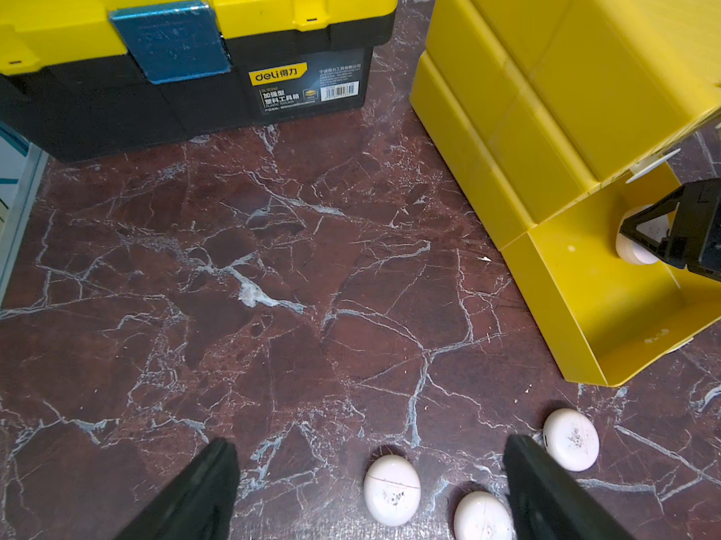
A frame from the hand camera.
Q1. from the fingertips, is the toolbox at pixel <116, 50> under 100 mm away
A1. No.

